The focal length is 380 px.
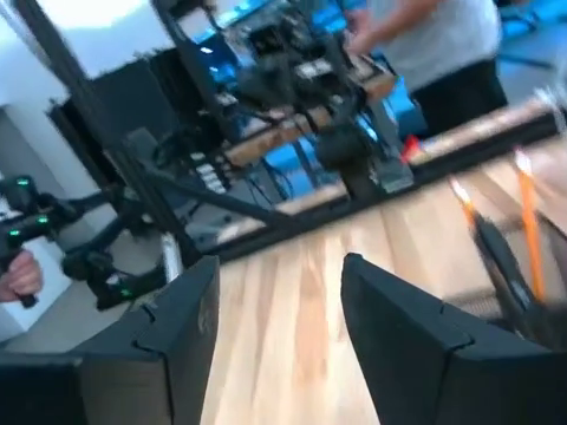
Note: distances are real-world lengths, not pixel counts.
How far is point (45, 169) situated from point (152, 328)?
5.339 m

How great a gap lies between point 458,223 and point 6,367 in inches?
22.25

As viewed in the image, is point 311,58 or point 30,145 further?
point 30,145

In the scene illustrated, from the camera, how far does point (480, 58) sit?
3.451 feet

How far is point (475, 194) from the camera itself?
0.578m

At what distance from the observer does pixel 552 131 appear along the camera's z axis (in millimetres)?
622

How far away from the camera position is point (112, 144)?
657 mm

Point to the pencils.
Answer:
(526, 224)

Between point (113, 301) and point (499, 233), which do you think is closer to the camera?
point (499, 233)

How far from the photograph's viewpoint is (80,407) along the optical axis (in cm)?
3.3

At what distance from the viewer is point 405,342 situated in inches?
2.94

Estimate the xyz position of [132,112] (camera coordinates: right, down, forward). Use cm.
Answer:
(-142.3, -94.1, 350.1)

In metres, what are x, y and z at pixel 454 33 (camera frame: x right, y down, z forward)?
(0.447, -0.472, 1.047)

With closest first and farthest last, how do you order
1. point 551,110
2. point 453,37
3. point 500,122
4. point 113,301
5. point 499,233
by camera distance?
point 499,233, point 551,110, point 500,122, point 113,301, point 453,37

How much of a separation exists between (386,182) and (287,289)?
0.841ft

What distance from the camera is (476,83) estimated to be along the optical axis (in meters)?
1.066

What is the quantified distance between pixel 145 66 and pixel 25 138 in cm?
208.0

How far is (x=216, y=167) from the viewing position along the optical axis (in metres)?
1.911
